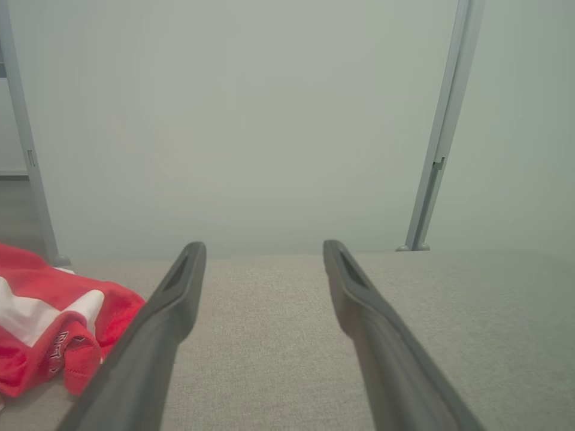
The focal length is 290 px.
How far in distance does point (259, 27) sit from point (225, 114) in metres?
0.187

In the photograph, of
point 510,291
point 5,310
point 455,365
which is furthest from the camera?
point 510,291

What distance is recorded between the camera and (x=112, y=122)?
61.2 centimetres

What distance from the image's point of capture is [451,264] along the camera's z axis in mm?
501

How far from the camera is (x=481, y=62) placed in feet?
2.414

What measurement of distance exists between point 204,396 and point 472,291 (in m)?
0.374

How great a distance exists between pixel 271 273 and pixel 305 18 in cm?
53.7

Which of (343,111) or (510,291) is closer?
(510,291)

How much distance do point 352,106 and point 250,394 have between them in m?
0.651

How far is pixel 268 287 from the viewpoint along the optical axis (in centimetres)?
38.9

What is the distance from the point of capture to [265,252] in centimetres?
78.9

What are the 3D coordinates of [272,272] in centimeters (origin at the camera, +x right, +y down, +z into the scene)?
(-2.2, 8.4, 43.5)

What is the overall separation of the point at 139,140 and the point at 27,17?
0.296 m

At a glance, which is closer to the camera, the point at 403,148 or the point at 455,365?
the point at 455,365

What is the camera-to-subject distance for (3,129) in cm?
213.9

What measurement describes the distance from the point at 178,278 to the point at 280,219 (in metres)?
0.685

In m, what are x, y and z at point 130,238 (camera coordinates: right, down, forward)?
(-0.387, 0.057, 0.702)

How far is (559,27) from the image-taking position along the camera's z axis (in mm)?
739

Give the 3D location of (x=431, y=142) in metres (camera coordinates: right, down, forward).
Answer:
(0.370, -0.188, 0.786)

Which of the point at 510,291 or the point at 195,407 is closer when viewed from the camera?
the point at 195,407

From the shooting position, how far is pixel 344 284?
0.082m

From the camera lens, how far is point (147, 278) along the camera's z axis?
40.1cm

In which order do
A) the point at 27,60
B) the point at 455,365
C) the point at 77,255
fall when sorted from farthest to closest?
the point at 77,255, the point at 27,60, the point at 455,365
